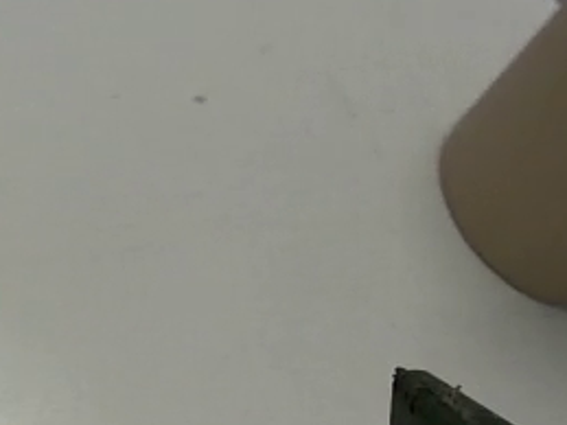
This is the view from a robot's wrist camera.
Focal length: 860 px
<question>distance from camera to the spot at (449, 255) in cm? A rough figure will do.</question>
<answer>56 cm</answer>
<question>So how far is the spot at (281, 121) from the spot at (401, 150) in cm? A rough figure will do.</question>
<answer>9 cm</answer>
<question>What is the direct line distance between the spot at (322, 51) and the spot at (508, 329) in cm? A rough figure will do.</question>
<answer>22 cm</answer>
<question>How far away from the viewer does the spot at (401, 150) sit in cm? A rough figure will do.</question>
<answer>60 cm</answer>
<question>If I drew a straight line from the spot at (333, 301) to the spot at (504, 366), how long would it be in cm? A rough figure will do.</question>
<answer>12 cm</answer>
